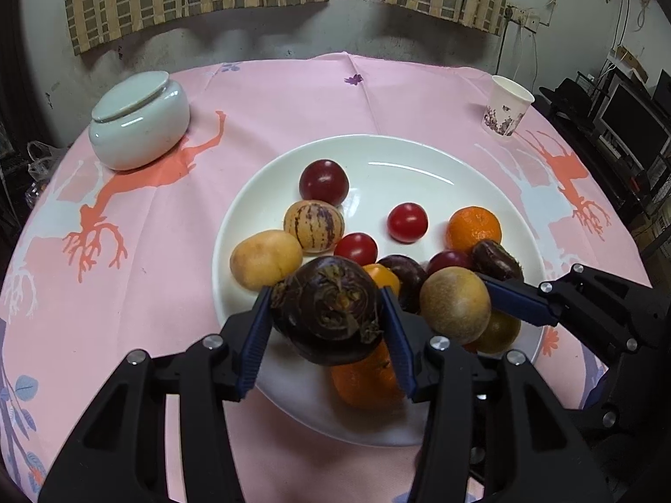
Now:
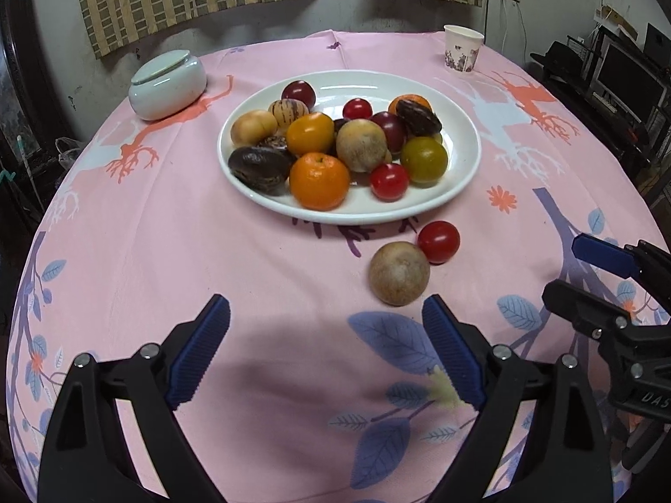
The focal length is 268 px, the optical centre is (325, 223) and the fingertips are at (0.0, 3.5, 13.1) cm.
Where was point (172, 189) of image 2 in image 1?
[150, 322]
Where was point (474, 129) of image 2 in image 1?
[537, 251]
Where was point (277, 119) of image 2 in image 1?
[303, 243]
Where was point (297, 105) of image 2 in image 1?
[333, 220]
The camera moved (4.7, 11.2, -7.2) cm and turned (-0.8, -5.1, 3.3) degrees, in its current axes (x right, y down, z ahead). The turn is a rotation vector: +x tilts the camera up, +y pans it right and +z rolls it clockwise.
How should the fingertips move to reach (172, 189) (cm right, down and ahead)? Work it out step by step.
In image 1: (150, 322)
Lens distortion: too large to triangulate
Depth by eye ≈ 24.1 cm
Right of the camera ≈ -15.6 cm
Down from the camera ≈ -3.4 cm
From the fingertips = (right, down, depth) − fingertips = (-15.6, -3.4, 24.1) − (0.0, 3.5, 13.1) = (-15.6, -6.9, 11.0) cm
Between the fingers? no
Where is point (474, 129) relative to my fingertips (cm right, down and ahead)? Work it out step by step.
In image 1: (537, 251)
Lens distortion: too large to triangulate
Depth by eye ≈ 22.3 cm
Right of the camera ≈ 14.7 cm
Down from the camera ≈ -9.2 cm
From the fingertips = (right, down, depth) − fingertips = (14.7, -9.2, 22.3) − (0.0, 3.5, 13.1) = (14.7, -12.7, 9.2) cm
Between the fingers? no
